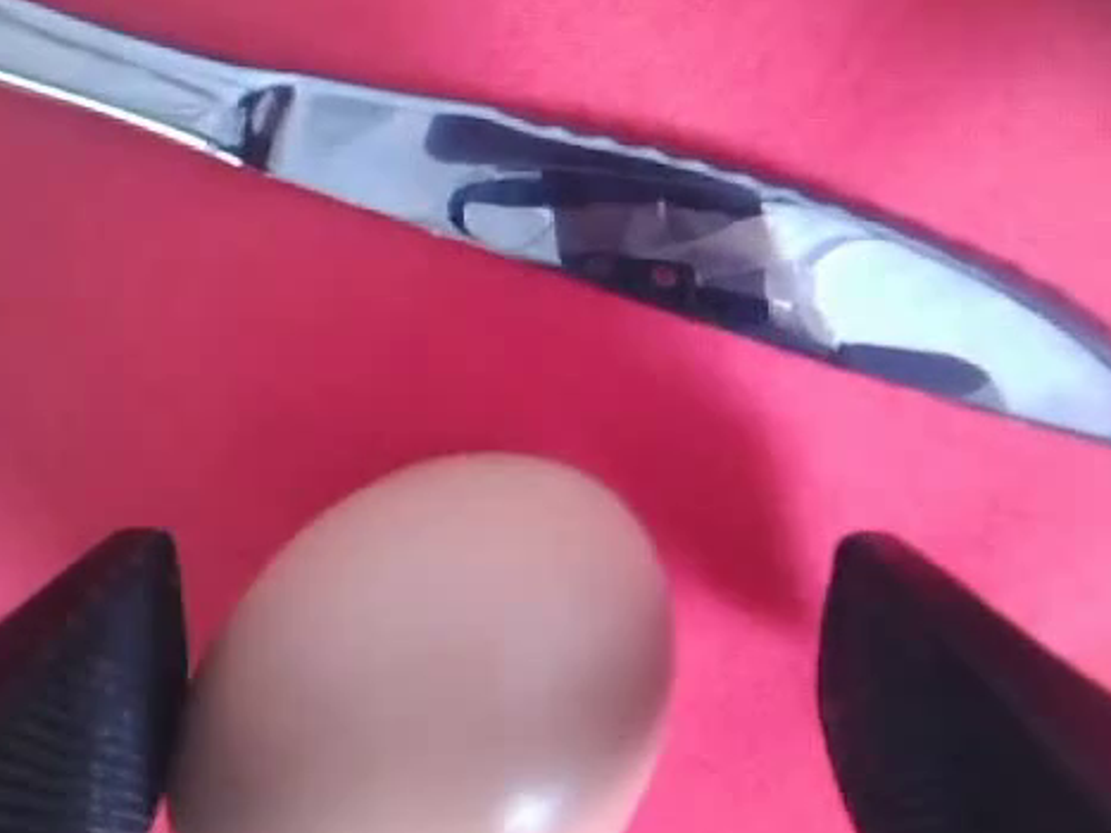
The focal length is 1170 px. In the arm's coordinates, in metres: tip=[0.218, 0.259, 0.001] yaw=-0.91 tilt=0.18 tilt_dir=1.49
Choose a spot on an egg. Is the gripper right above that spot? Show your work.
Egg: at (436, 679)
Spot straight below the gripper: (514, 618)
Gap right in the picture ≈ -0.005 m
Gap up in the picture ≈ 0.004 m
Picture right, in the arm's axes = (cos(yaw), sin(yaw)) = (cos(-0.91), sin(-0.91)) = (0.614, -0.790)
Picture up, in the arm's axes = (-sin(yaw), cos(yaw)) = (0.790, 0.614)
Move = gap right * picture right + gap up * picture up = -0.005 * (0.614, -0.790) + 0.004 * (0.790, 0.614) = (0.000, 0.006) m
Goal = tip + move = (0.218, 0.259) + (0.000, 0.006) = (0.218, 0.265) m
Length of the move = sqrt(0.000^2 + 0.006^2) = 0.006 m
Lined up (within 0.02 m)? 0.006 < 0.02, so yes
